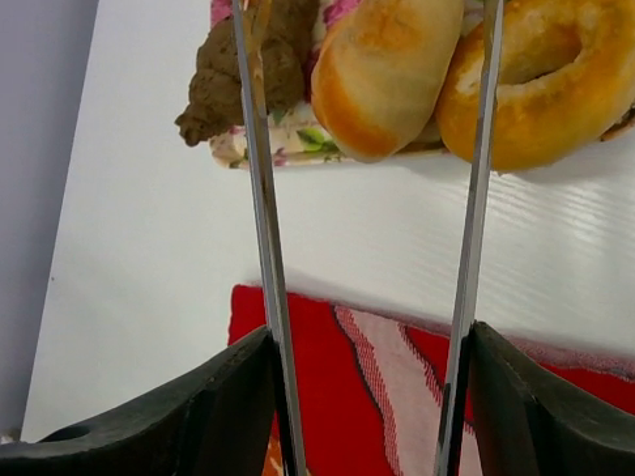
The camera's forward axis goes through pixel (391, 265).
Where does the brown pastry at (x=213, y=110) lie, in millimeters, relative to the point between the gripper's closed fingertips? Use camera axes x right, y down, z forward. (-98, -109, 149)
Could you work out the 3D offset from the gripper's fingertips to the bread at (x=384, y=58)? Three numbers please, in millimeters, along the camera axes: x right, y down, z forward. (2, -107, 70)
